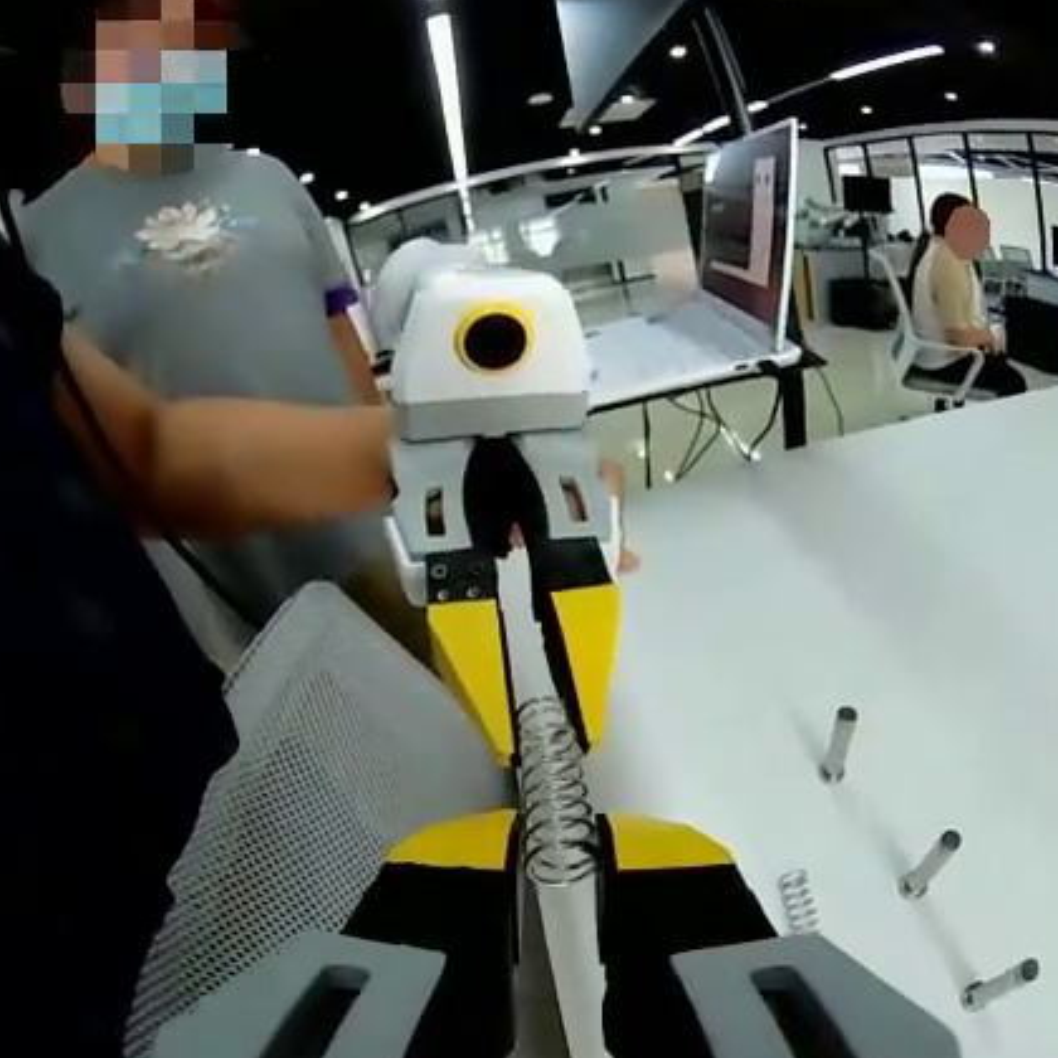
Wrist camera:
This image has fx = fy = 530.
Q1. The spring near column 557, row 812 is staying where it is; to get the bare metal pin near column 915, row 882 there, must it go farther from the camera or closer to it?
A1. closer

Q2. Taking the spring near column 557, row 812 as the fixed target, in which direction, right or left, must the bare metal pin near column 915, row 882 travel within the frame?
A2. left

